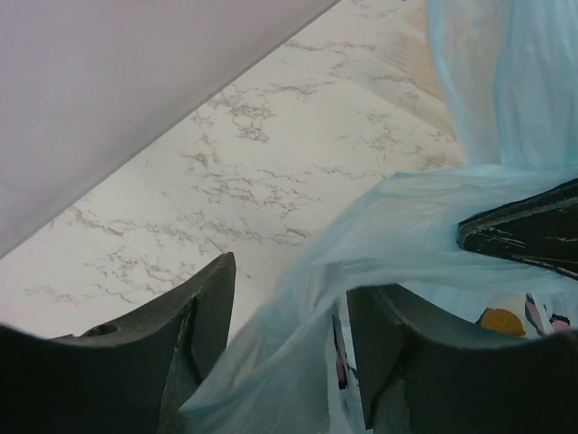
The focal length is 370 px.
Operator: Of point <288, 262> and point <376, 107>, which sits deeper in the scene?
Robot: Point <376, 107>
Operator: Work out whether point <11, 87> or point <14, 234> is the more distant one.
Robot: Point <14, 234>
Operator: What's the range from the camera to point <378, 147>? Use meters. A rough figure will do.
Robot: Approximately 0.48 m
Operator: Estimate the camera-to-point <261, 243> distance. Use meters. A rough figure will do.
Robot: Approximately 0.43 m
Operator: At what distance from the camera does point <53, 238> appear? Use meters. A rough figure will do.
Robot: Approximately 0.48 m
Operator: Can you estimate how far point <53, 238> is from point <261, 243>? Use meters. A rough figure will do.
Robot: Approximately 0.29 m
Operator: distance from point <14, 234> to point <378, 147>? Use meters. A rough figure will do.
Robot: Approximately 0.50 m
